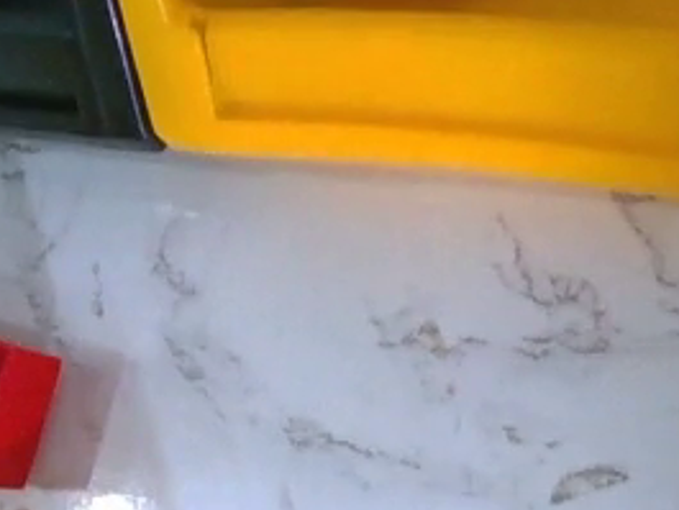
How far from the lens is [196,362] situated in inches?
8.80

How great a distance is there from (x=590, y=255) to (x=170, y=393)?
3.74 inches

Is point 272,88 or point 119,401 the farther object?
point 119,401

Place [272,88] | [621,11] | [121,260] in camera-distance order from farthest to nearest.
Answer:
[121,260]
[621,11]
[272,88]

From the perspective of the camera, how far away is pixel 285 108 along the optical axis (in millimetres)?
191

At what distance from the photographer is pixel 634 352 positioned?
7.71 inches

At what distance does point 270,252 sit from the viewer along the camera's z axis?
225 millimetres

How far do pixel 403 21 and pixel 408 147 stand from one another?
2.2 centimetres

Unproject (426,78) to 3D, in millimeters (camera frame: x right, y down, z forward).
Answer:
(15, -30, 179)

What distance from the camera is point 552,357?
200 millimetres

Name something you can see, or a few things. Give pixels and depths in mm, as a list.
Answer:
- yellow bin [467,101]: 179 mm

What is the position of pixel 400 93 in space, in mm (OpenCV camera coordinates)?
(11, -28, 182)

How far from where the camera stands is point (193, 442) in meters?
0.22

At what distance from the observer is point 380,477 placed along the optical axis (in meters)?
0.20

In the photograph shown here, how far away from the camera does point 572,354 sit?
7.84 inches

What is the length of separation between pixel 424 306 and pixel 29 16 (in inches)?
3.89

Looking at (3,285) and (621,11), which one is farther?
(3,285)

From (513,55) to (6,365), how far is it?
4.75 inches
